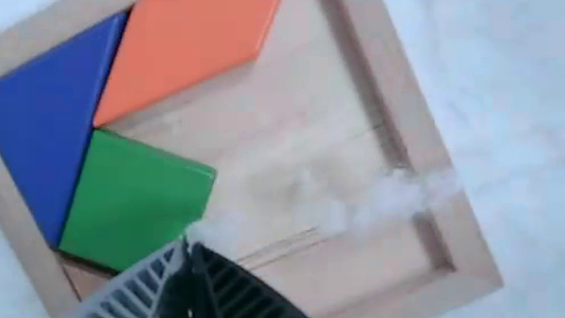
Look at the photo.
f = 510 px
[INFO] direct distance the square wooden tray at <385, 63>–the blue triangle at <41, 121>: 10.0 centimetres
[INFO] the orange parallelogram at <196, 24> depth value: 14.4 centimetres
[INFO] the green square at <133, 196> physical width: 3.4 centimetres
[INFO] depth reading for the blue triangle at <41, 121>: 14.9 centimetres
